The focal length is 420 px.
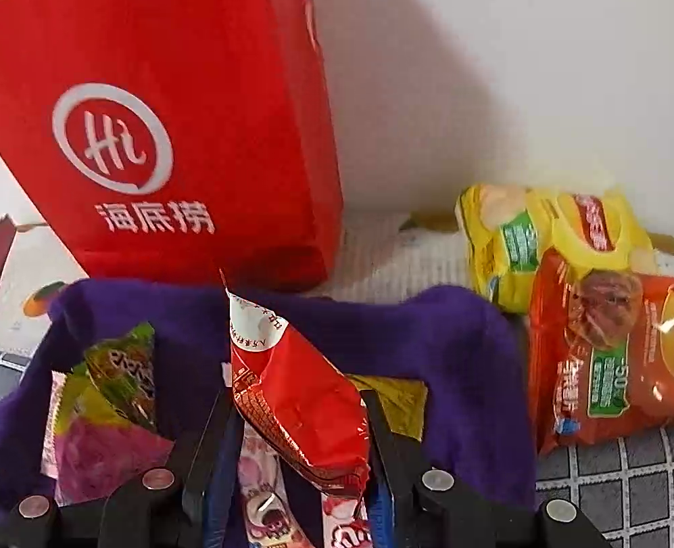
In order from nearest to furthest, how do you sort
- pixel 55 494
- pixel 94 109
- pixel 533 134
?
pixel 94 109 → pixel 55 494 → pixel 533 134

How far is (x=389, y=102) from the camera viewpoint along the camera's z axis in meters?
0.310

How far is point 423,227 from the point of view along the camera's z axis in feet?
1.177

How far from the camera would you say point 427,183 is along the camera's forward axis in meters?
0.362

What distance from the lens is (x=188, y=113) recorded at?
19.4 centimetres

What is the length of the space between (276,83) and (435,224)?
218mm

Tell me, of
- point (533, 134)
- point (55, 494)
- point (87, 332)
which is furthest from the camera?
point (533, 134)

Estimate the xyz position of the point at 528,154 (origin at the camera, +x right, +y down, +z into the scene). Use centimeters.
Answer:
(17.0, -10.5, 32.9)

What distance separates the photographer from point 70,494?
6.89 inches

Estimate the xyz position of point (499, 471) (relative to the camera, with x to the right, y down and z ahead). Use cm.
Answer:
(8.6, 9.9, 18.5)

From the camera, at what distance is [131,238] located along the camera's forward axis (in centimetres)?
28.2

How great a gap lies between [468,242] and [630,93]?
20.5 centimetres

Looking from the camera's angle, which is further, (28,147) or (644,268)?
(644,268)

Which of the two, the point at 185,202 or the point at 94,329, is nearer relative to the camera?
the point at 185,202

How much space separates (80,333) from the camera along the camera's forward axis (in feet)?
0.937

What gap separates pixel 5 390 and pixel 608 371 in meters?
0.457

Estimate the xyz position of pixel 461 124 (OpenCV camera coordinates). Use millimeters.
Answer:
(104, -123, 318)

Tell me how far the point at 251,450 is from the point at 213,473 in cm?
15.0

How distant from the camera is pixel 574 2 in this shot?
8.73 inches

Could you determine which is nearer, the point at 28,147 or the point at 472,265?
the point at 28,147

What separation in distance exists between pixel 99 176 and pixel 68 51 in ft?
0.302

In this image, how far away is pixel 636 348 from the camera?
0.201 m

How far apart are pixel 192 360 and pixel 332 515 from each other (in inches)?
5.86
